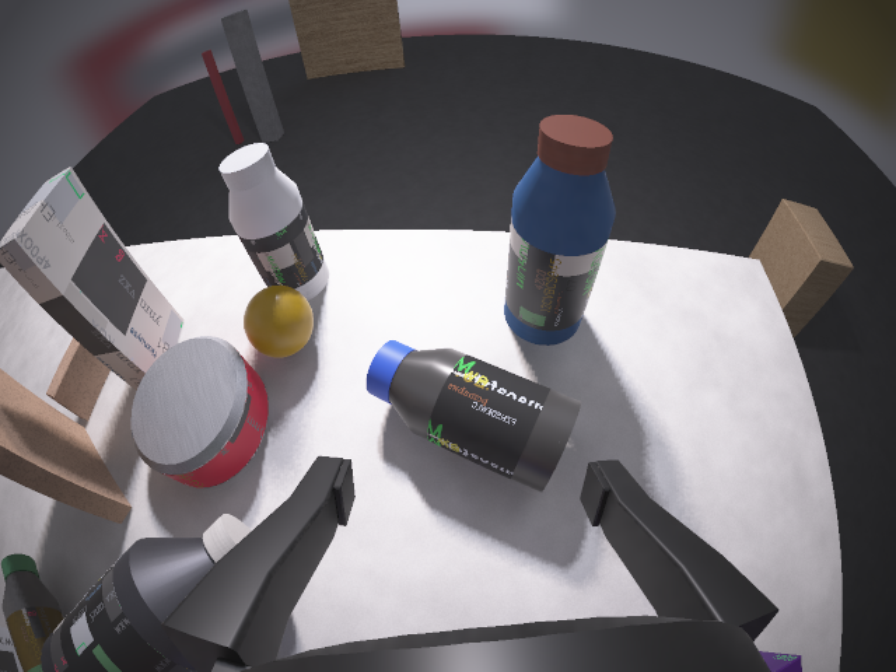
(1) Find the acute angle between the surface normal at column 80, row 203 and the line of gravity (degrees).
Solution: 90
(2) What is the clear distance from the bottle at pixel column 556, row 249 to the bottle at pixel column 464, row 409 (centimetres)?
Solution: 3.8
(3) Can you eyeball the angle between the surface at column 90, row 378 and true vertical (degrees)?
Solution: 0
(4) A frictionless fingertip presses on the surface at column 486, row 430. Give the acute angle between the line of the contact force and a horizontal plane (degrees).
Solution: 53
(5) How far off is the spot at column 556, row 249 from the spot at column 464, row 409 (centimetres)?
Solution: 7.8
